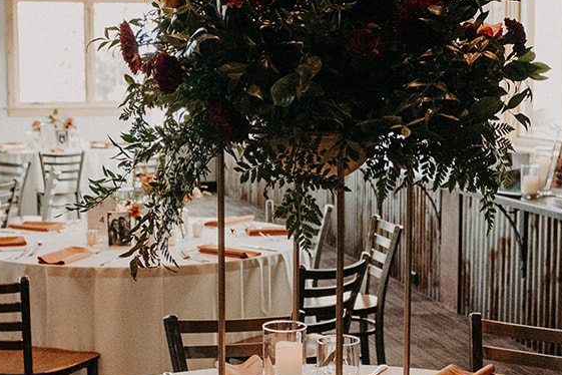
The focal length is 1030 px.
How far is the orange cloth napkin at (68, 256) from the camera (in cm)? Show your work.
Edges: (40, 263), (90, 248)
Physical size: about 22.7 cm
Apparent size = sqrt((90 - 40)^2 + (263 - 248)^2) = 52 px
Distance from the camera = focal length * physical size / apparent size = 1030 * 22.7 / 52 = 449.6 cm
